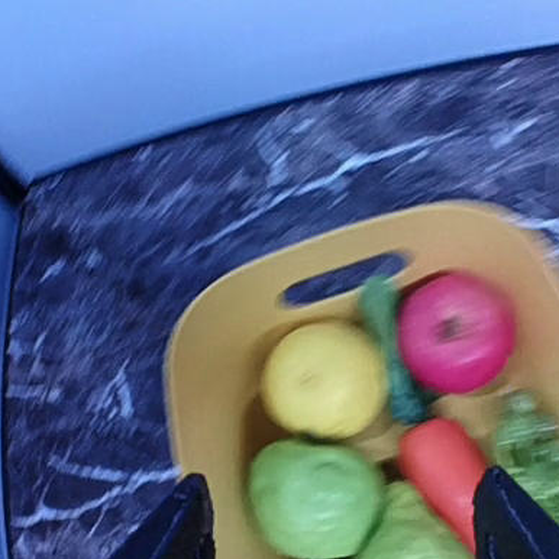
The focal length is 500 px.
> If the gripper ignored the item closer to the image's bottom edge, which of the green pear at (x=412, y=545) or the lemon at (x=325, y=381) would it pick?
the lemon
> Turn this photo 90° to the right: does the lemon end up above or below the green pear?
above
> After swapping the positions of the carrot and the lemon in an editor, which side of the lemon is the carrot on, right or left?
left
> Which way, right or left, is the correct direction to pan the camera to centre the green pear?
right
